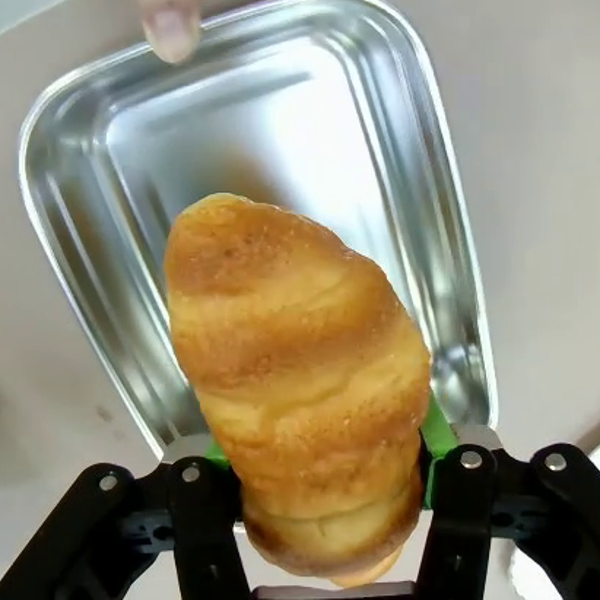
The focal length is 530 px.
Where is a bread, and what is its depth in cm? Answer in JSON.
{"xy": [302, 381], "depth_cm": 9.7}
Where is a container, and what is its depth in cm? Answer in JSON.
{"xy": [264, 120], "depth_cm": 19.6}
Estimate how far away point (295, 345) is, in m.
0.097
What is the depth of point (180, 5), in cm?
12.2
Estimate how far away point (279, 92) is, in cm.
19.2
